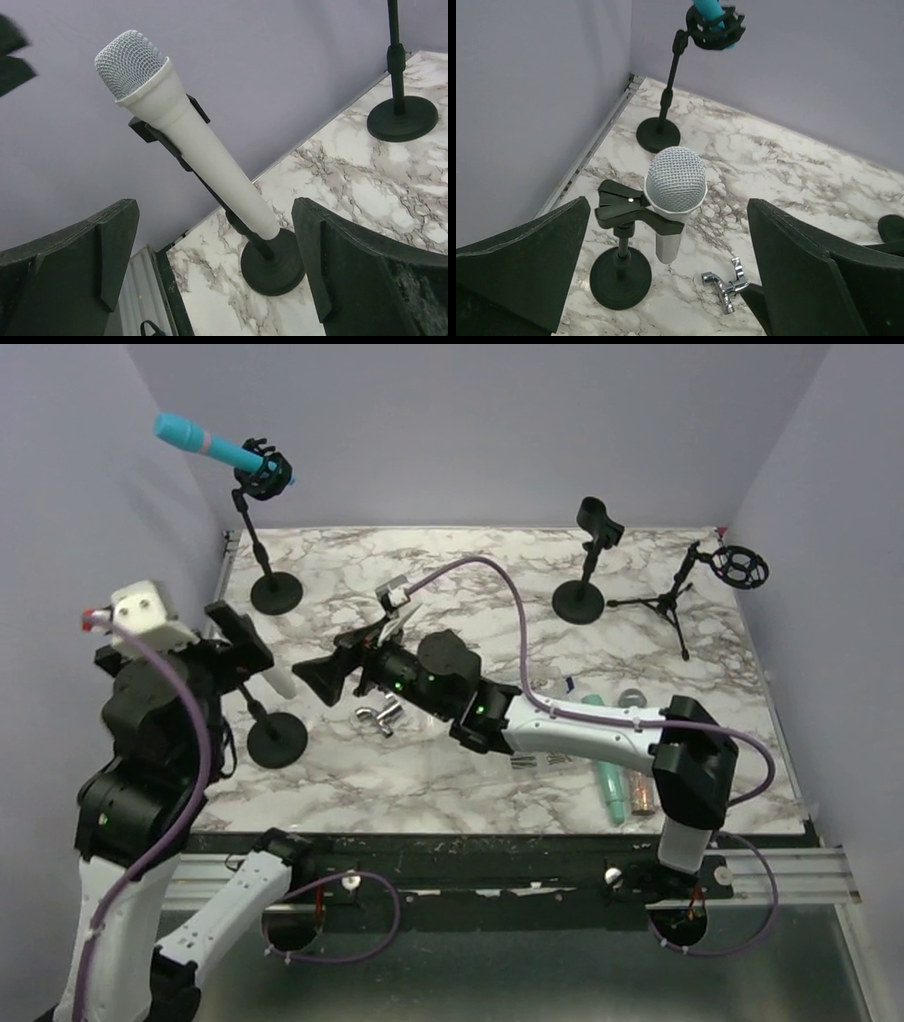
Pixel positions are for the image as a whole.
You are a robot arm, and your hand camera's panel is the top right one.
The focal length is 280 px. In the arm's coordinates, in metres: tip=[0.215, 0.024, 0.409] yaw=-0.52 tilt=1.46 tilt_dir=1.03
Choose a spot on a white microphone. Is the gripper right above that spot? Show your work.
White microphone: pixel (674, 203)
Spot straight below the gripper: (635, 306)
Gap right in the picture ≈ 0.010 m
Gap up in the picture ≈ 0.024 m
Picture right, in the arm's axes = (cos(yaw), sin(yaw)) = (cos(-0.52), sin(-0.52)) = (0.868, -0.497)
Picture up, in the arm's axes = (-sin(yaw), cos(yaw)) = (0.497, 0.868)
Move = gap right × picture right + gap up × picture up = 0.010 × (0.868, -0.497) + 0.024 × (0.497, 0.868) = (0.021, 0.016) m
New position = tip + move = (0.215, 0.024) + (0.021, 0.016) = (0.236, 0.040) m
Length of the move = √(0.021² + 0.016²) = 0.026 m
Lined up (within 0.02 m)? 0.026 ≥ 0.02, so no
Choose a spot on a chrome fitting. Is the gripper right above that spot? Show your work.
Chrome fitting: pixel (725, 287)
Spot straight below the gripper: (635, 306)
Gap right in the picture ≈ 0.162 m
Gap up in the picture ≈ 0.034 m
Picture right, in the arm's axes = (cos(yaw), sin(yaw)) = (cos(-0.52), sin(-0.52)) = (0.868, -0.497)
Picture up, in the arm's axes = (-sin(yaw), cos(yaw)) = (0.497, 0.868)
Move = gap right × picture right + gap up × picture up = 0.162 × (0.868, -0.497) + 0.034 × (0.497, 0.868) = (0.158, -0.051) m
New position = tip + move = (0.215, 0.024) + (0.158, -0.051) = (0.373, -0.027) m
Length of the move = √(0.158² + (-0.051)²) = 0.166 m
Lined up (within 0.02 m)? 0.166 ≥ 0.02, so no
